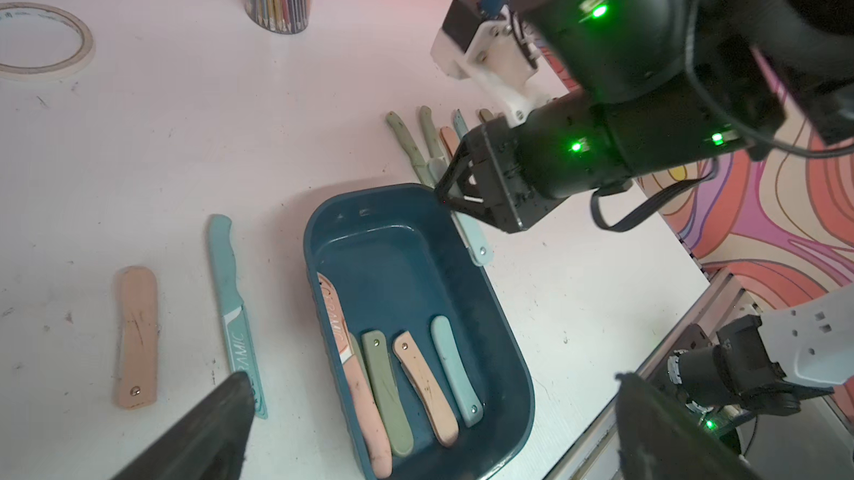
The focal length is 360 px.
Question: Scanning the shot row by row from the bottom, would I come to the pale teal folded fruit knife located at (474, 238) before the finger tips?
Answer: No.

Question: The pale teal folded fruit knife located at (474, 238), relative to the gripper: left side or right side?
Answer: Confirmed: right.

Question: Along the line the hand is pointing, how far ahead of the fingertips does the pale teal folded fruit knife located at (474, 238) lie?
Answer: Estimated 24.0 cm.

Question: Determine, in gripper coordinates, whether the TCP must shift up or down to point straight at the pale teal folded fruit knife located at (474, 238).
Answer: Move down.

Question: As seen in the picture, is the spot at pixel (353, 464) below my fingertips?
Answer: Yes.

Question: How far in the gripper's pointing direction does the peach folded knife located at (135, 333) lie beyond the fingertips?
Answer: About 13.5 cm along the axis.

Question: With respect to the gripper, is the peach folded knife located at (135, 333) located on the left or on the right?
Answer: Left, no doubt.

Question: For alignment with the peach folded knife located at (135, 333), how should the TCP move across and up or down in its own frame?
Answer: Shift 22.1 cm to the left and 12.8 cm down.

